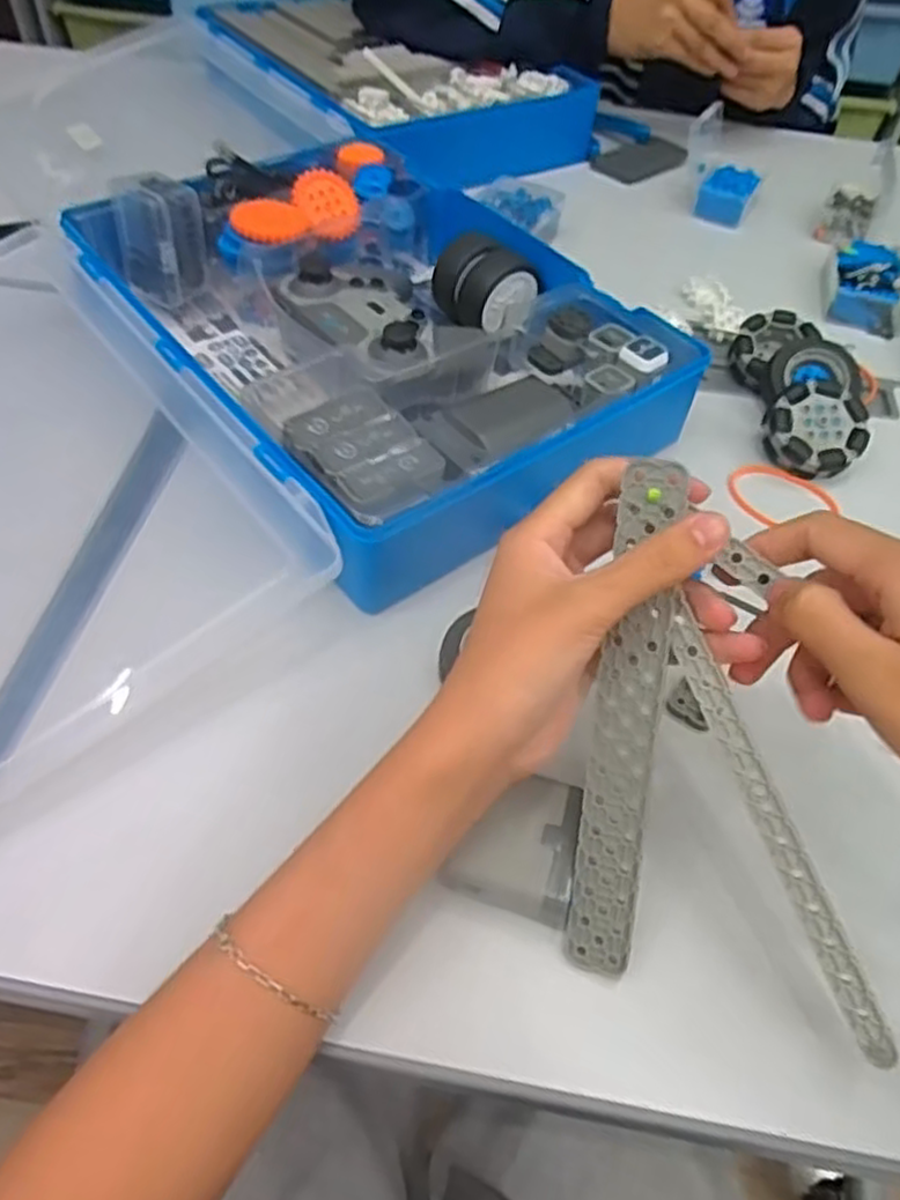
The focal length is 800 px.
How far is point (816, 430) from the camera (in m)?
0.507
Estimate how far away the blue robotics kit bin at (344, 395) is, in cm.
52.8
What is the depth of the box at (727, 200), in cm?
75.8
